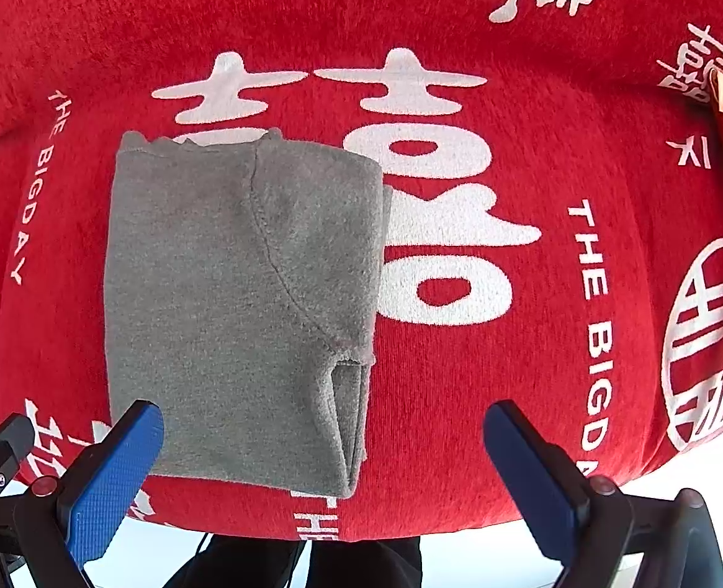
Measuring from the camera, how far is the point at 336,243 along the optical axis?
28.0cm

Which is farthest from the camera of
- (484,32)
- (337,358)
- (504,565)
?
(504,565)

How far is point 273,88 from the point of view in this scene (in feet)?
1.19

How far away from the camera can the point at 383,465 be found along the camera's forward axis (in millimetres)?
300

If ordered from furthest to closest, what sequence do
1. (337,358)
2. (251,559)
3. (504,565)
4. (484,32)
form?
1. (504,565)
2. (251,559)
3. (484,32)
4. (337,358)

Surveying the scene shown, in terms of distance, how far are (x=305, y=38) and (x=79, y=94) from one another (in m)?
0.31

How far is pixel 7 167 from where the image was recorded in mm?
360

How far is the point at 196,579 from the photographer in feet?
1.15

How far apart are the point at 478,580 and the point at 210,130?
1.29 meters

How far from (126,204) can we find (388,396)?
274 millimetres

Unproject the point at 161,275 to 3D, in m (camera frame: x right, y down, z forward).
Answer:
(-0.153, -0.014, 0.267)

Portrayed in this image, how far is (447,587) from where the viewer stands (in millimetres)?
893

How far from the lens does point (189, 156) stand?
0.29 meters

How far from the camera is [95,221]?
0.33 meters

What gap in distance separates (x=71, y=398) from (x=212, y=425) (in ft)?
0.62

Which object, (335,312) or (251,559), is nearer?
(335,312)

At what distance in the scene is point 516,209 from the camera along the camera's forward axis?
0.34m

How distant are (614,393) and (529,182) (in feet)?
0.75

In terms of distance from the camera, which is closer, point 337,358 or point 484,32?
point 337,358

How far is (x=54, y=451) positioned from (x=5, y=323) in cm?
16.8

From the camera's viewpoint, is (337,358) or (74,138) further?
(74,138)

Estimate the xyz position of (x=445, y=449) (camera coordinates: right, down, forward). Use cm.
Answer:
(7.3, 13.1, 30.3)

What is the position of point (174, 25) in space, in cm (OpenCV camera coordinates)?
(-18.8, -28.2, 29.4)
